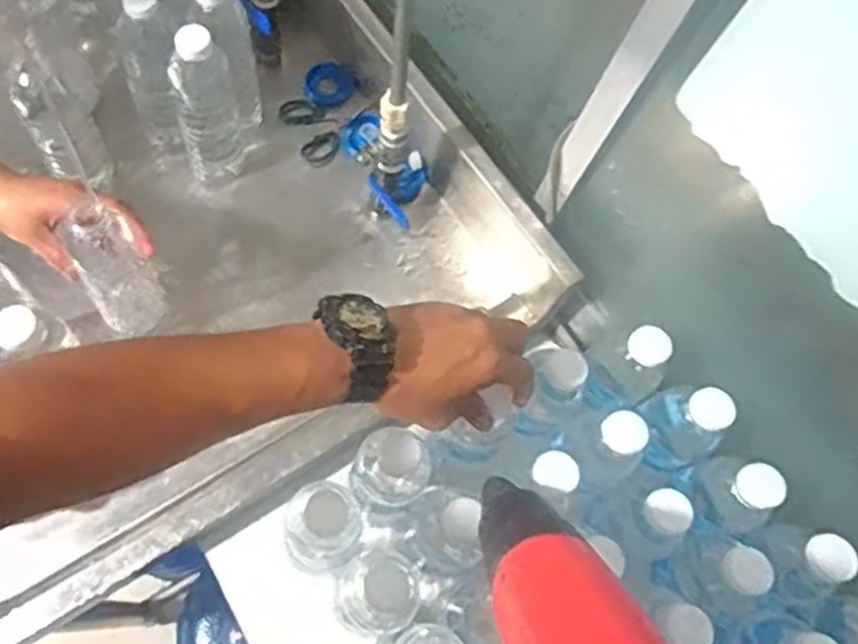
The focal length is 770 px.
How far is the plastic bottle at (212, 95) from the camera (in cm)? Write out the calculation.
Endpoints: (188, 23), (225, 183)
True size ≈ 16.6 cm
Size in pixels = sqrt((225 - 188)^2 + (183 - 23)^2) = 164 px
Depth = focal length * true size / size in pixels = 770 * 16.6 / 164 = 77.9 cm
